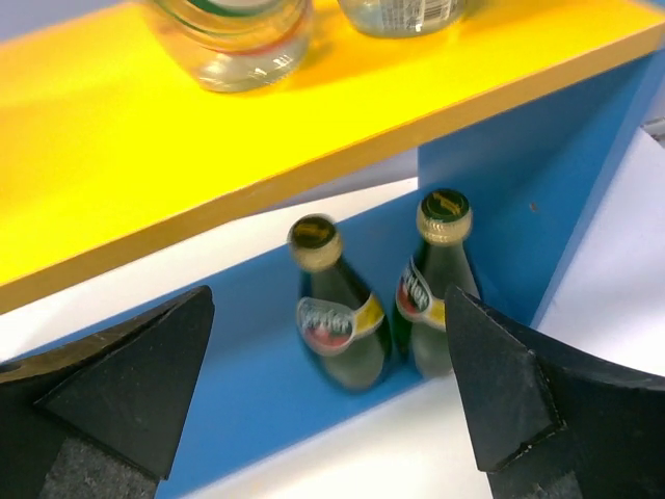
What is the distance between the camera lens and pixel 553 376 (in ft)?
0.237

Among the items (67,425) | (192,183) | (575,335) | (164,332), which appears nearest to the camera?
(67,425)

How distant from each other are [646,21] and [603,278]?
0.965 ft

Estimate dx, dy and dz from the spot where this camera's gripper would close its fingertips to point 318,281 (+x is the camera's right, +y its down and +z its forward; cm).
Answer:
(-0.8, 0.1, 8.5)

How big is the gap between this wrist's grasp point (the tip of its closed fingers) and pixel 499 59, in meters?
0.110

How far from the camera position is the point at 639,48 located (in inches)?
6.13

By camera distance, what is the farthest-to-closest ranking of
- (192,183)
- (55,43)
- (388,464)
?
1. (388,464)
2. (55,43)
3. (192,183)

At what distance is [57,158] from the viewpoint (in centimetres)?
15.4

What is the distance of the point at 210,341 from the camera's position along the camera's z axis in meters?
0.398

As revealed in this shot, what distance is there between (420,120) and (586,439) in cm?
10.8

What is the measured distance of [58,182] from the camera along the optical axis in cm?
14.5

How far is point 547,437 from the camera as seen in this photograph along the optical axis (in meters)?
0.074

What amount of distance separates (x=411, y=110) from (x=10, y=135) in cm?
16.5

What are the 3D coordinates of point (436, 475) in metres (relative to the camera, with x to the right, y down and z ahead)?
(0.073, 0.174, 0.310)

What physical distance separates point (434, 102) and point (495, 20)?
59 mm

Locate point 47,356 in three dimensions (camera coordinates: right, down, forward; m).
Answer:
(-0.063, 0.023, 0.086)

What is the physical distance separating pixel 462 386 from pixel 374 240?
0.323m

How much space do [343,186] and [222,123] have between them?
34.7cm

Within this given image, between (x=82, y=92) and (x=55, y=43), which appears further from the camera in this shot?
(x=55, y=43)

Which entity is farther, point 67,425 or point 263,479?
point 263,479

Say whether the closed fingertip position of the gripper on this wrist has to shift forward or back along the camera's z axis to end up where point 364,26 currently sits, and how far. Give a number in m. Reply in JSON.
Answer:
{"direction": "forward", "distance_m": 0.023}

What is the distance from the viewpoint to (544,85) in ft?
0.496

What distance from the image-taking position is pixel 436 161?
0.394 meters

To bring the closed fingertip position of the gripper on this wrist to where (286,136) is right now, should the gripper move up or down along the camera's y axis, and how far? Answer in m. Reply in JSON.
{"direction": "up", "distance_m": 0.057}

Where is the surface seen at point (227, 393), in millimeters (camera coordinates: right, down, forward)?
(-102, 130, 363)

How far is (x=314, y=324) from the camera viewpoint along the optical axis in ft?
0.833

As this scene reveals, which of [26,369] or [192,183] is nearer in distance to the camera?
[26,369]
